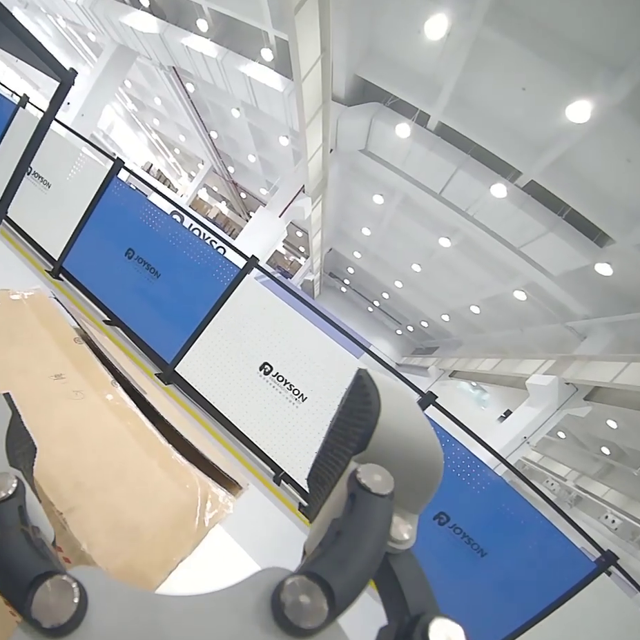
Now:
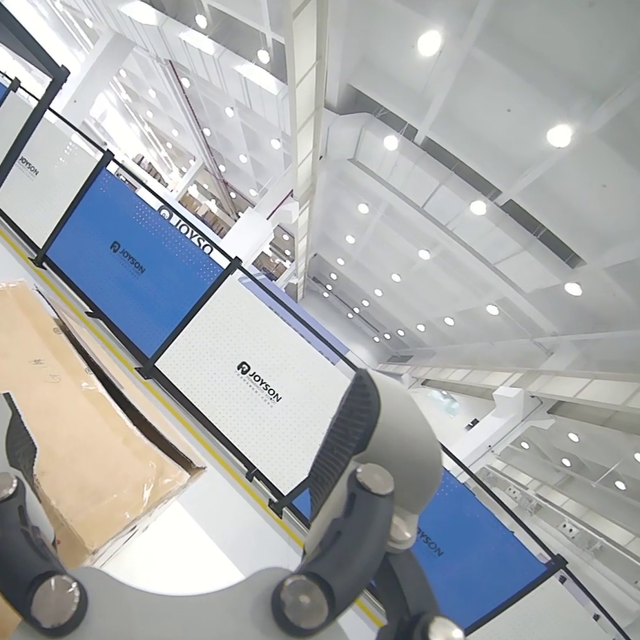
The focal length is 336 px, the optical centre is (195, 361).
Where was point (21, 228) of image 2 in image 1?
[36, 241]
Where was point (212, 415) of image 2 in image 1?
[236, 418]
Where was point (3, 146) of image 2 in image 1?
[13, 159]
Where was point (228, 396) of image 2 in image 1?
[251, 399]
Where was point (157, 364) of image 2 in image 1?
[176, 368]
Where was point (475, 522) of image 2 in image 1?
[519, 520]
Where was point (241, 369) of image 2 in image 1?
[263, 370]
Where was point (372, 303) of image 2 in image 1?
[392, 295]
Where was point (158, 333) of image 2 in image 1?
[177, 337]
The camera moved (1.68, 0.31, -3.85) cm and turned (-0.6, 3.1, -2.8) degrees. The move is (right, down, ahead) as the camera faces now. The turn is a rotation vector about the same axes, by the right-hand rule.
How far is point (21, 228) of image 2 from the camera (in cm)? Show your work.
In image 1: (36, 241)
Lens distortion: small
Corrected for the turn = (36, 241) rotated by (0.6, -3.1, 2.8) degrees = (19, 225)
Shift in y = 225 - 228 = -3 px, too small to triangulate
Depth by eye: about 299.4 cm
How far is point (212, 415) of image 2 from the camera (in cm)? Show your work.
In image 1: (236, 418)
Lens distortion: small
Corrected for the turn = (236, 418) rotated by (0.6, -3.1, 2.8) degrees = (215, 416)
Shift in x = 215 - 212 = 3 px, too small to triangulate
Depth by eye: about 259.6 cm
